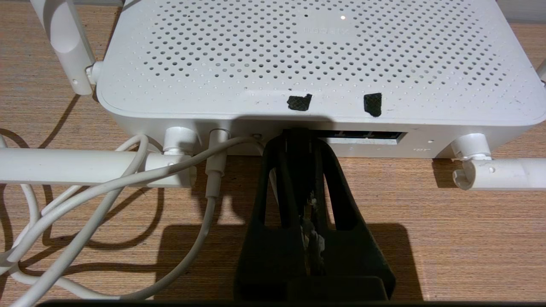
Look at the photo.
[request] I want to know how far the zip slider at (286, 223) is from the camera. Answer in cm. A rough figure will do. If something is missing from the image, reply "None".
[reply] None
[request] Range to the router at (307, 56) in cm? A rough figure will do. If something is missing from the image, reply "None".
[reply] approximately 12 centimeters
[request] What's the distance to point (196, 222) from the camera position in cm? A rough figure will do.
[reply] approximately 12 centimeters
